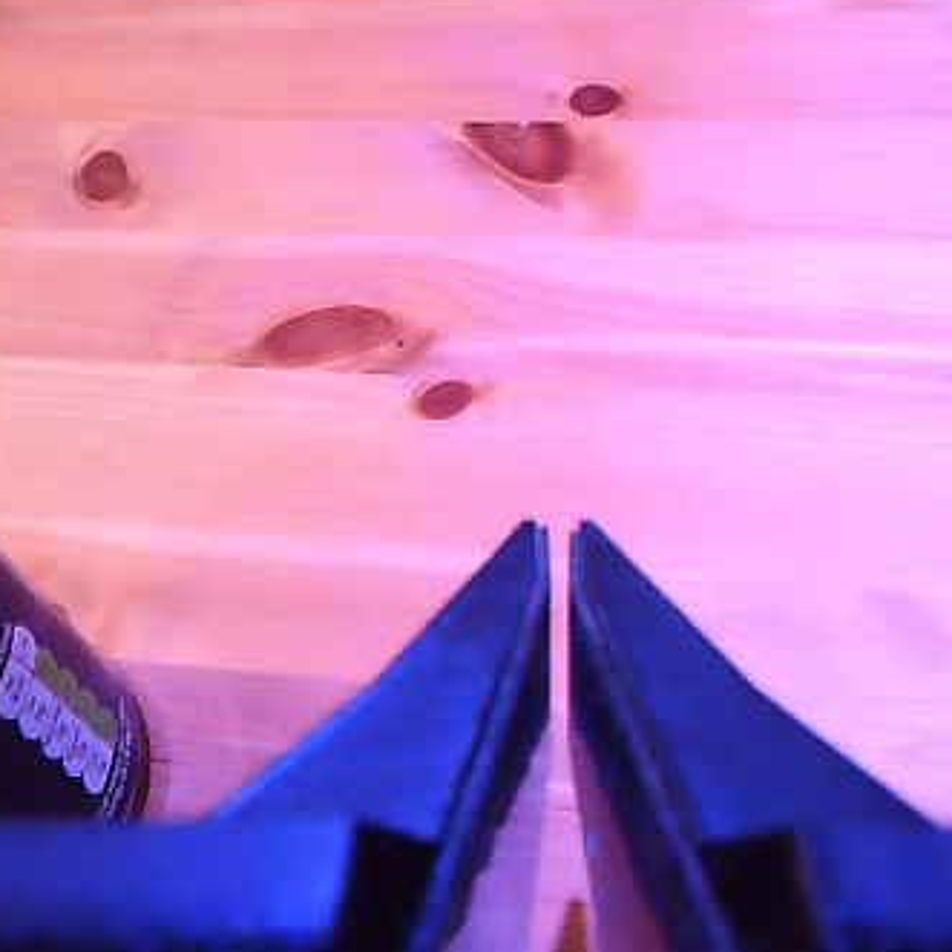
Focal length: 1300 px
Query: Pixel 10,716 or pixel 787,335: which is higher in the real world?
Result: Pixel 10,716.
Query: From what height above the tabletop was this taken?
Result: About 0.246 meters.
